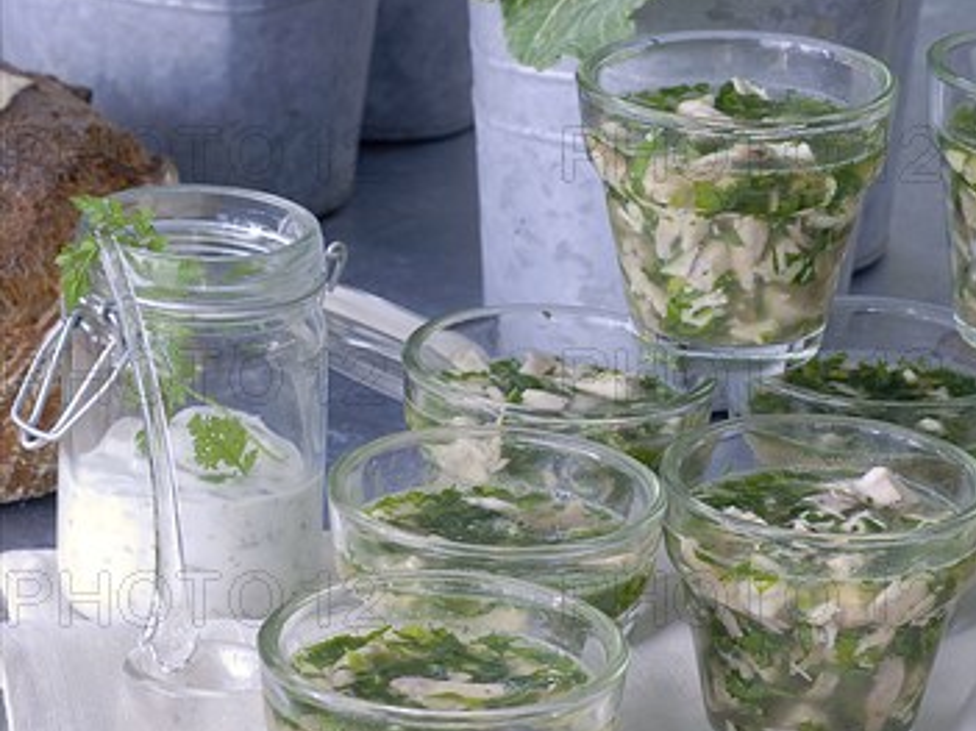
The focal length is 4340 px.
Operator: The glass rim at 424,590 closer than 2000 mm to the lens? True or false?
Robot: true
Operator: What's the camera depth reading for the glass jar with clip lid at 187,421 in mm?
Robot: I'd estimate 1119 mm.
Operator: The metal clasp on jar — depth in mm?
Robot: 1121 mm from the camera.
Operator: From this vantage point, how far off is the point at 215,690 in mm?
Robot: Estimated at 1076 mm.
Operator: Say the depth of the point at 190,532. In mm, please.
Robot: It's roughly 1113 mm from the lens.
Operator: How far does the point at 190,362 lie from the point of view of this shot in mm?
Robot: I'd estimate 1117 mm.
